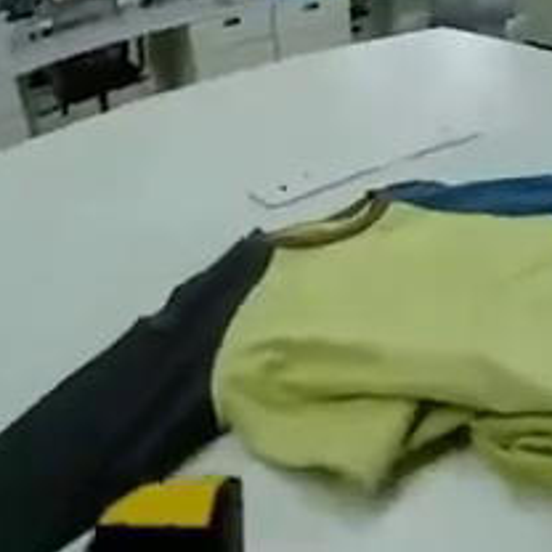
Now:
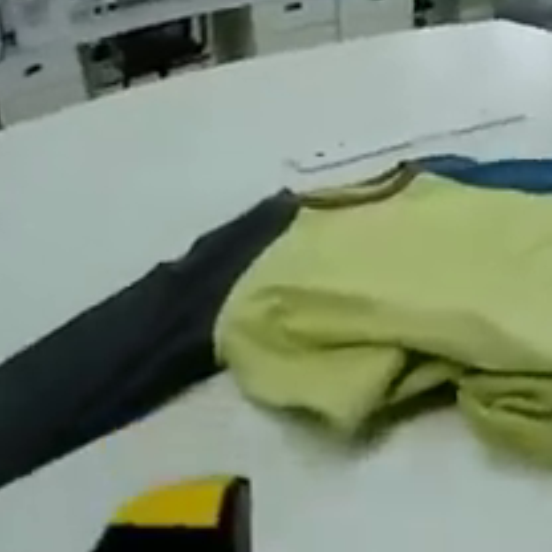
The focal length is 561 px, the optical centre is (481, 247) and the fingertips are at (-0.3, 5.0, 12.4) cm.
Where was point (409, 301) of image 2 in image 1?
[409, 346]
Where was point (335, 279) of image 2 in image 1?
[327, 326]
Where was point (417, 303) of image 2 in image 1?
[418, 348]
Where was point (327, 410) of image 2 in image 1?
[344, 466]
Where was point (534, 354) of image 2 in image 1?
[545, 392]
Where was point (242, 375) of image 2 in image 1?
[247, 435]
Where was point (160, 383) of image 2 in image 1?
[164, 454]
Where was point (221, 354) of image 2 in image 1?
[222, 414]
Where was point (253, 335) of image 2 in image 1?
[250, 391]
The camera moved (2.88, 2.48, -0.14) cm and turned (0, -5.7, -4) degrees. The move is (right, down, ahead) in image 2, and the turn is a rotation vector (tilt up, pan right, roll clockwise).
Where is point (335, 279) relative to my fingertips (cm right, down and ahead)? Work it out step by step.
Match in image 1: (327, 326)
Lens distortion: small
Corrected for the turn = (327, 326) rotated by (0, 5.7, 4) degrees = (381, 315)
Parallax in x = 381 - 335 = 46 px
Pixels from centre = 381 - 481 = -100 px
Depth = (focal length × move right - pixels from centre × move ahead) / parallax = (561 × 2.88 - (-100) × (-0.14)) / 46 = (1615.68 - 14) / 46 = 1601.68 / 46 = 34.8 cm
Right of the camera ≈ -9.2 cm
Down from the camera ≈ 2.0 cm
From the fingertips = (right, down, depth) - fingertips = (-9.2, 2.0, 34.8) - (-0.3, 5.0, 12.4) = (-8.9, -3.0, 22.4) cm
Would closing now pinch that exact spot? no
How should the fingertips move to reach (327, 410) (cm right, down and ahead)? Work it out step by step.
Match in image 1: (344, 466)
Lens distortion: large, but it mostly cancels out here
Corrected for the turn = (344, 466) rotated by (0, 5.7, 4) degrees = (387, 454)
Parallax in x = 387 - 327 = 60 px
Pixels from centre = 387 - 481 = -94 px
Depth = (focal length × move right - pixels from centre × move ahead) / parallax = (561 × 2.88 - (-94) × (-0.14)) / 60 = (1615.68 - 13.16) / 60 = 1602.52 / 60 = 26.7 cm
Right of the camera ≈ -7.8 cm
Down from the camera ≈ 8.2 cm
From the fingertips = (right, down, depth) - fingertips = (-7.8, 8.2, 26.7) - (-0.3, 5.0, 12.4) = (-7.5, 3.2, 14.3) cm
Would closing now pinch that exact spot? no
